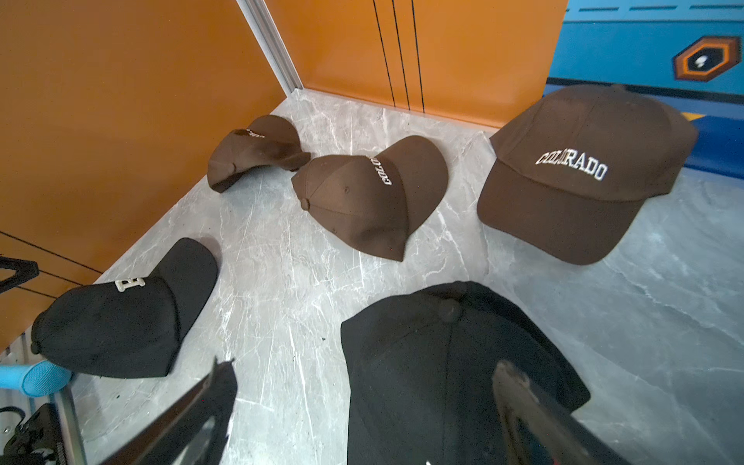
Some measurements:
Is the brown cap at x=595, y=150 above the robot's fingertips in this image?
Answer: Yes.
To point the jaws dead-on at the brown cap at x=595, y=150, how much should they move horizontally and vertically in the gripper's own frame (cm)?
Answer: You'd move 25.2 cm right and 3.0 cm up.
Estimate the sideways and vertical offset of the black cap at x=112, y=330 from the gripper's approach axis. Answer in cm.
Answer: Move 34.7 cm left and 19.0 cm down.
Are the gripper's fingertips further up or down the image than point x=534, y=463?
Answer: The gripper's fingertips are further up in the image.
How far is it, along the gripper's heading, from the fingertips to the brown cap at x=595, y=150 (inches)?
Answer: The brown cap at x=595, y=150 is 9.1 in ahead.
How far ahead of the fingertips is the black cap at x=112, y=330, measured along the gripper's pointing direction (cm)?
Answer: Close to 19.6 cm.
